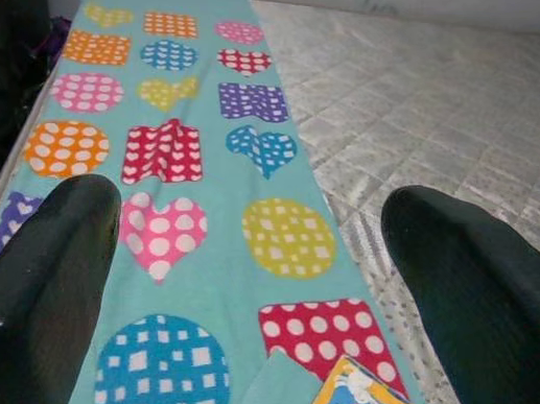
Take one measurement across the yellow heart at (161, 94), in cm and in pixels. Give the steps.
True size ≈ 10.9 cm
Opposite edges: (140, 96), (198, 92)
Size in the image = √((198 - 140)² + (96 - 92)²) = 58 px
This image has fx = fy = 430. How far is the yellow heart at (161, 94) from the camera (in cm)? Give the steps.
Distance = focal length · true size / size in the image = 430 · 10.9 / 58 = 80.8 cm
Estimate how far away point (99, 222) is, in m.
0.086
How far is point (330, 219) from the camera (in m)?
0.602
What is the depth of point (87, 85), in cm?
77.2
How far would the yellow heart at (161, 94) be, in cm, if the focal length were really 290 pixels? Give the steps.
Distance = focal length · true size / size in the image = 290 · 10.9 / 58 = 54.5 cm
